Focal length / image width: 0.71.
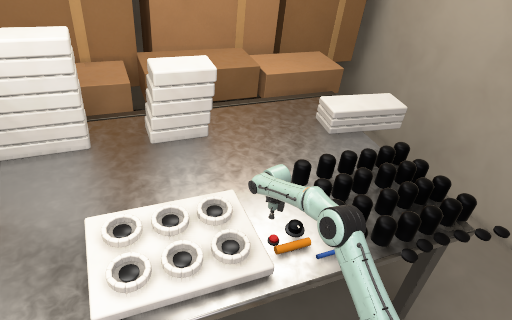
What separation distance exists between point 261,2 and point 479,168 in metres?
2.237

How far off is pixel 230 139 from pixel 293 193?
1173mm

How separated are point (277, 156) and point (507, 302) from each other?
1.881m

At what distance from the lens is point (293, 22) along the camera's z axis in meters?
3.298

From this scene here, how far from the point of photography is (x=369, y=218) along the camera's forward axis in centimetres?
175.8

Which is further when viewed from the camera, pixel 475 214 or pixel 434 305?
pixel 475 214

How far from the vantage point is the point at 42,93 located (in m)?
1.733

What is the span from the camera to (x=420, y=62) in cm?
339.7

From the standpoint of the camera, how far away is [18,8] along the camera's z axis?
2.288m

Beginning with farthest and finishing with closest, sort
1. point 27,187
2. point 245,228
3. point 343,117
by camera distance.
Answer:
point 343,117
point 27,187
point 245,228

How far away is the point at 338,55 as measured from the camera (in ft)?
12.142

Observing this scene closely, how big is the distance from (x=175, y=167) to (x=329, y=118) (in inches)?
39.97

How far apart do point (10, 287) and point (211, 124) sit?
4.460 ft

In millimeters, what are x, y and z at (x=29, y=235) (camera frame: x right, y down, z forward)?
(-916, 305, 1485)

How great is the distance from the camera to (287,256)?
1.524 m

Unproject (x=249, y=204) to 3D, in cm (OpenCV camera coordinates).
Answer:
(-3.1, 21.3, 175.7)

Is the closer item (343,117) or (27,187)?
(27,187)

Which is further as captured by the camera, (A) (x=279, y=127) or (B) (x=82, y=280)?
(A) (x=279, y=127)

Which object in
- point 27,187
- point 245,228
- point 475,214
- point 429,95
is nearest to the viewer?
point 245,228

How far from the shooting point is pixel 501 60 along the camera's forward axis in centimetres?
271.8

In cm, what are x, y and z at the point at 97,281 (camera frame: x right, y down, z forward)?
(-55.5, 42.5, 128.5)

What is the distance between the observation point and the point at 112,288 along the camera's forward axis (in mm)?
1255

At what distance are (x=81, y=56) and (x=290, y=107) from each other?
151.5cm
